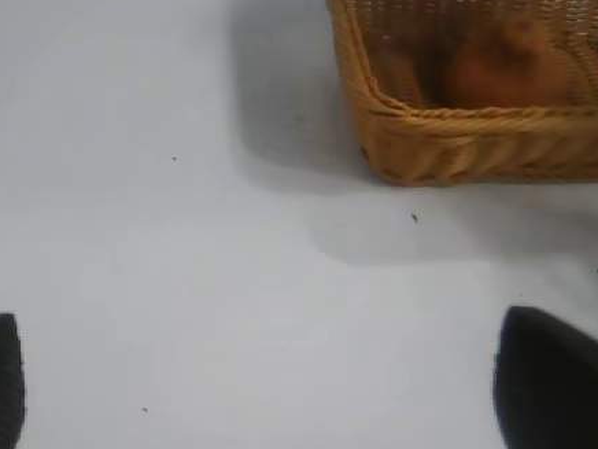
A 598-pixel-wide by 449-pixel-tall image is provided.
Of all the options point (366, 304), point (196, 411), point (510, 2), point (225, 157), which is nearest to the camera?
point (196, 411)

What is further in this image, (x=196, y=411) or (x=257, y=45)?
(x=257, y=45)

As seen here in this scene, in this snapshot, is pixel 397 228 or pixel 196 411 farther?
pixel 397 228

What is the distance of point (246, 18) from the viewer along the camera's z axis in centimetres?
59.4

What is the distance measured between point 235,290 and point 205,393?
67 millimetres

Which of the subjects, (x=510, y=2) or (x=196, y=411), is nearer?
(x=196, y=411)

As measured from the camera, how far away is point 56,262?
428mm

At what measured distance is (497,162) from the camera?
1.507 feet

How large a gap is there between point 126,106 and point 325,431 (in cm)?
27.7

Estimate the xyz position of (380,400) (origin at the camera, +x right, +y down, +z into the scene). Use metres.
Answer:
(0.044, 0.096, 0.393)

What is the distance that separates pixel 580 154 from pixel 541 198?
0.042 m

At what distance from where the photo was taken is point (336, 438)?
0.377 meters

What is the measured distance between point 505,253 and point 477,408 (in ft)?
0.361

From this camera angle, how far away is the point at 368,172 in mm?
492

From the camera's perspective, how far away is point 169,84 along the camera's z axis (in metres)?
0.534

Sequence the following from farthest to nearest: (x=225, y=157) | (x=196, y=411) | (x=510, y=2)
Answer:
(x=510, y=2) > (x=225, y=157) > (x=196, y=411)

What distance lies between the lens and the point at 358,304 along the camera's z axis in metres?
0.430

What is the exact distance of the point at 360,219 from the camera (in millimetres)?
468

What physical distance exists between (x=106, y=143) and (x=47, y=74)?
0.089 meters

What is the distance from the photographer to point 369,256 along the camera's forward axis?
0.451 m

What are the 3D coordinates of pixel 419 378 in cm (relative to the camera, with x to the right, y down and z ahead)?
(6.7, 8.6, 40.3)

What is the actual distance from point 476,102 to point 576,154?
0.074m

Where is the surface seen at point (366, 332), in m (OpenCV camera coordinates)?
(0.039, 0.063, 0.417)
